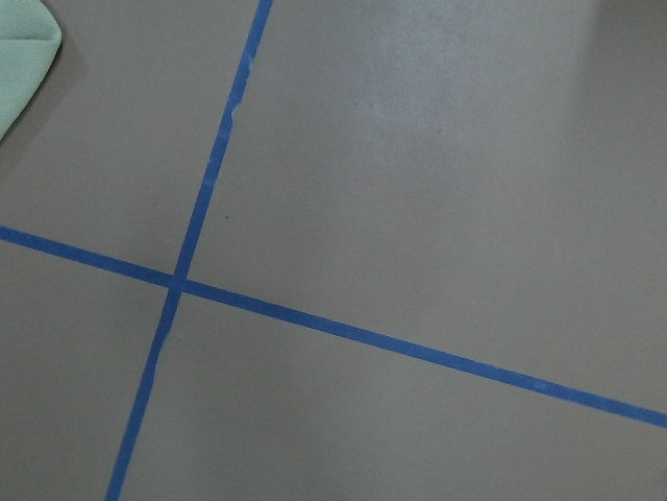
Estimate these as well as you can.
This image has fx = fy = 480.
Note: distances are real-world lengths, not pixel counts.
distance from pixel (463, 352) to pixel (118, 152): 297 mm.
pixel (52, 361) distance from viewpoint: 351 mm.
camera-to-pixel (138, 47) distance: 364 mm.
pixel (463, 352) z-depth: 359 mm.
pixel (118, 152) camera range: 360 mm.
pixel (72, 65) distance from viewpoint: 363 mm.
